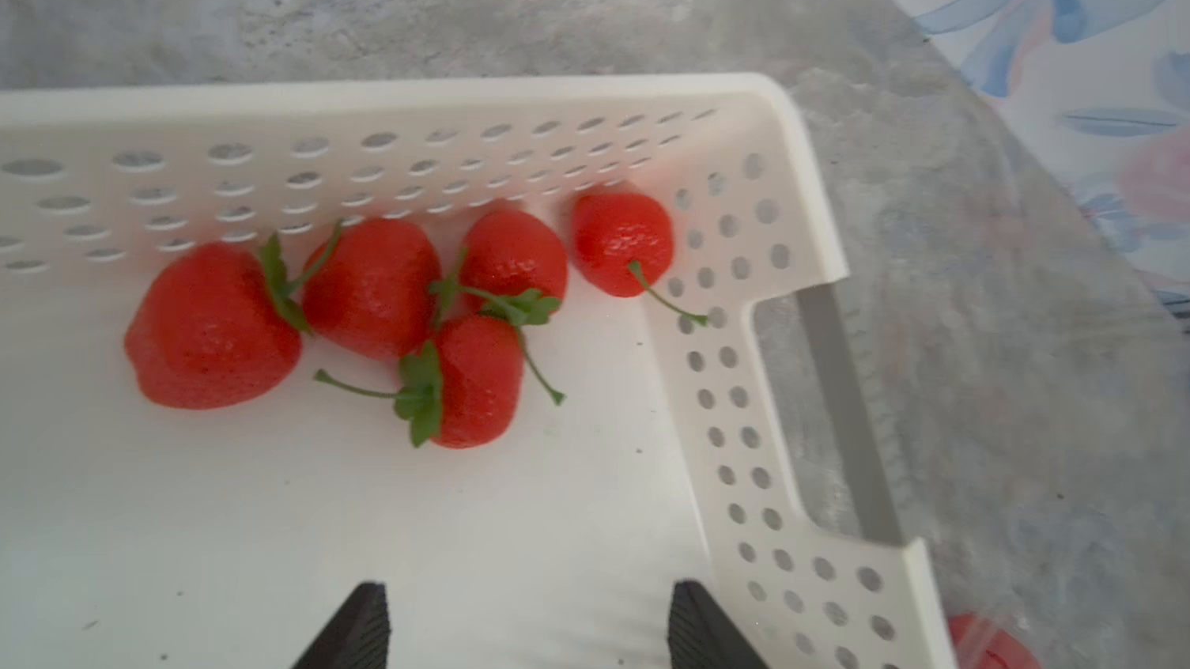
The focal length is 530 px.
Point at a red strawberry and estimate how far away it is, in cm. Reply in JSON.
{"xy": [625, 234], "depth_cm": 19.3}
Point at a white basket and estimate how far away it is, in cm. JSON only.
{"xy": [71, 563], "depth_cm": 13.6}
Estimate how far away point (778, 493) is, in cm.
19.4
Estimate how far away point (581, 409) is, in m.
0.211
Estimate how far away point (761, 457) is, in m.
0.198
